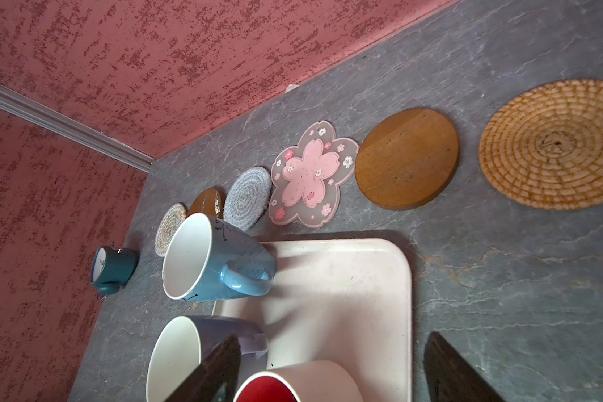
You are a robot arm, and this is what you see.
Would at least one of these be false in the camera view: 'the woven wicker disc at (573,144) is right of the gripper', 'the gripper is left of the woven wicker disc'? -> no
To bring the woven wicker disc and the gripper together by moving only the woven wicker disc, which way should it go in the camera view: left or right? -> left
